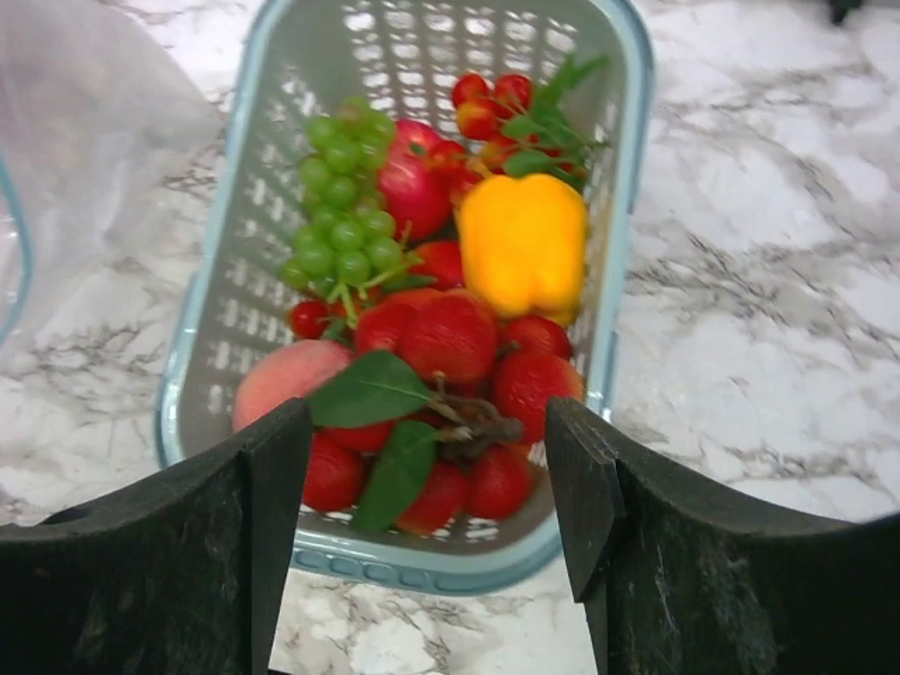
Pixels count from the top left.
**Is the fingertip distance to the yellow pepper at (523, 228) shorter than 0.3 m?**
Yes

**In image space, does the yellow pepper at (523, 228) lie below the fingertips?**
No

